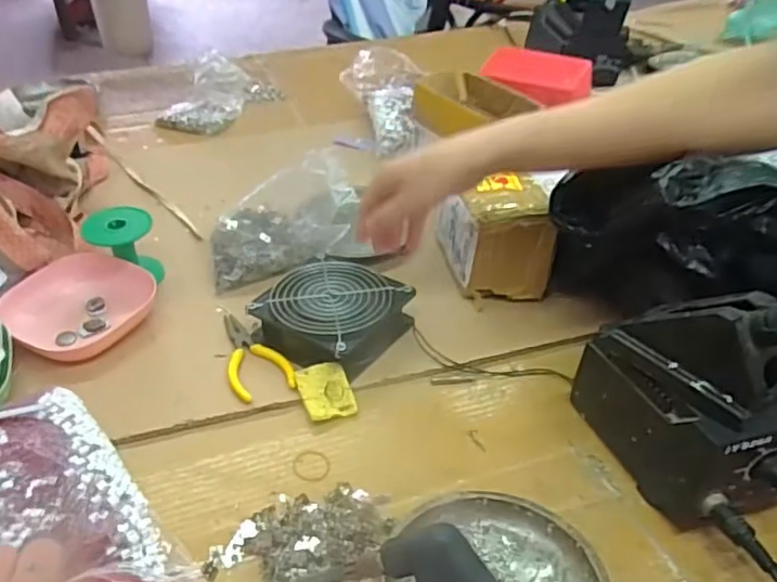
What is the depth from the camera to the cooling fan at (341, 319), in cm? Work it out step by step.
Opposite edges: (250, 315), (410, 316)
True size parallel to the image plane ≈ 15.1 cm
Size in the image = √((410 - 250)² + (316 - 315)²) = 160 px
Focal length ≈ 630 px
Distance from the camera = focal length × true size / size in the image = 630 × 15.1 / 160 = 59.5 cm
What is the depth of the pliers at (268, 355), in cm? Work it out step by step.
Opposite edges: (240, 321), (241, 401)
True size parallel to the image plane ≈ 7.5 cm
Size in the image = √((241 - 240)² + (401 - 321)²) = 80 px
Distance from the camera = focal length × true size / size in the image = 630 × 7.5 / 80 = 59.1 cm
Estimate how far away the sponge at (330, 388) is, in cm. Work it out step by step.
Opposite edges: (316, 364), (335, 419)
True size parallel to the image plane ≈ 5.1 cm
Size in the image = √((335 - 316)² + (419 - 364)²) = 58 px
Distance from the camera = focal length × true size / size in the image = 630 × 5.1 / 58 = 55.4 cm
